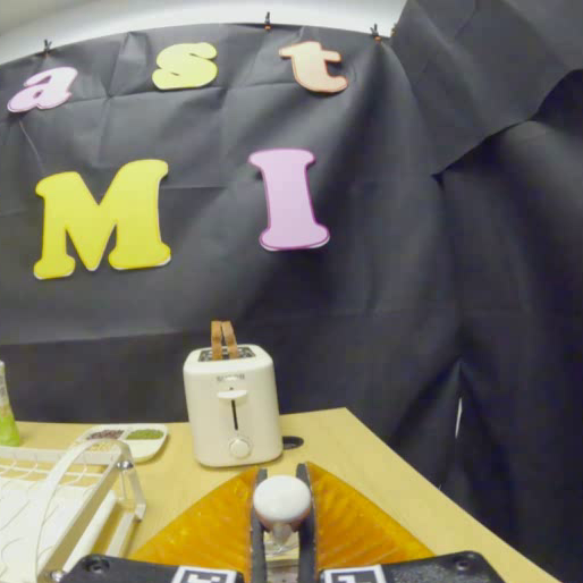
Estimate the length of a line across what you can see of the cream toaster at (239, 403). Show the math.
Physical size ≈ 11.5 cm
Edges: (188, 410), (276, 399)
Size in the image = sqrt((276 - 188)^2 + (410 - 399)^2) = 89 px
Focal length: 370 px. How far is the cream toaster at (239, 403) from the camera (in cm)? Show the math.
Depth = focal length * physical size / size in the image = 370 * 11.5 / 89 = 47.8 cm
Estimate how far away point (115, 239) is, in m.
0.772
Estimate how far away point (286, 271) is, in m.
0.823
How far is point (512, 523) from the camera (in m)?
0.562
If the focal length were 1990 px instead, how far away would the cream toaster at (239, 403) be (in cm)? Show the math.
Depth = focal length * physical size / size in the image = 1990 * 11.5 / 89 = 257.1 cm
